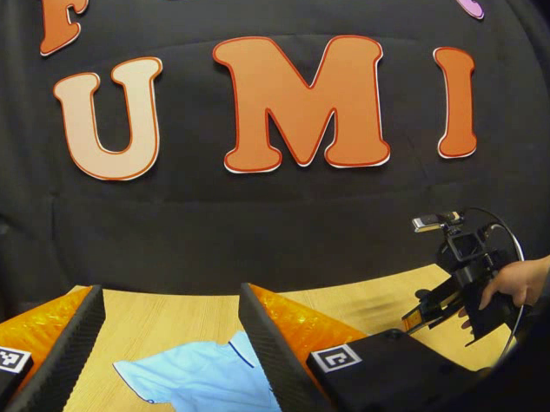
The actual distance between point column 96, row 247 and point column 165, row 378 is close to 17.8 in.
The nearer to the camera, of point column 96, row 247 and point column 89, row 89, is point column 89, row 89.
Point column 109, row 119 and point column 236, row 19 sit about 15.6 in from each other.
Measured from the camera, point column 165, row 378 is 15.9 in away.
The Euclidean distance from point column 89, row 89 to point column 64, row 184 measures 11.7 in.
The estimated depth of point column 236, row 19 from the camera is 18.6 in.
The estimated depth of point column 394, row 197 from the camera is 25.5 in.
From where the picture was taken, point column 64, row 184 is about 22.2 in away.
